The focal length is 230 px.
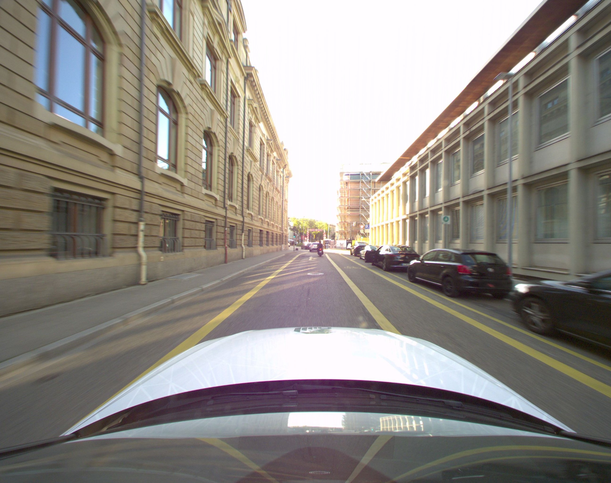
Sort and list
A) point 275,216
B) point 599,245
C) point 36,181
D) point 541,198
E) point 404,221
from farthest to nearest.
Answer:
point 275,216
point 404,221
point 541,198
point 599,245
point 36,181

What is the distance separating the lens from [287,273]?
36.6 ft

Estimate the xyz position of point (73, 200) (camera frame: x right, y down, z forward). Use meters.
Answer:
(-5.82, -0.97, 5.63)

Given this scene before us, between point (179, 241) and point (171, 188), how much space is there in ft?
7.26

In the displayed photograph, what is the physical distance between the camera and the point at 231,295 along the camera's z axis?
6.80 m

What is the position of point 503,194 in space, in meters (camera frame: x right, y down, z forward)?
(9.17, -2.12, 10.84)

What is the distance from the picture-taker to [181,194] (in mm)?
10140

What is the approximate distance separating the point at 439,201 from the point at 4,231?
19633mm

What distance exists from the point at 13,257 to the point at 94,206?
7.12ft

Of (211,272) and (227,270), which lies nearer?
(211,272)

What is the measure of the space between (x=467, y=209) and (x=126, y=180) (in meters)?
16.1

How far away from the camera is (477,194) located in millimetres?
12193

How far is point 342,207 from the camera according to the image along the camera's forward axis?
57.8 meters

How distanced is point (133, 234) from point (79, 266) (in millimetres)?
1921

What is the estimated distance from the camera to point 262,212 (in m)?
25.8

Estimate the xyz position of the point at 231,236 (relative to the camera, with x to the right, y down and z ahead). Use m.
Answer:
(-5.68, -0.25, 16.52)

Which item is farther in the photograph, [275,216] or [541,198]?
[275,216]

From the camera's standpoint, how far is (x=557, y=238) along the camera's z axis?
8.42 metres

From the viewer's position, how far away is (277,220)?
3554cm

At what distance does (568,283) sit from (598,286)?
0.30m

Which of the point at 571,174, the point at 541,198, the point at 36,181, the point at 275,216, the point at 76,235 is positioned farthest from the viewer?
the point at 275,216

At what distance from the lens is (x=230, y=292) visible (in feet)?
23.4
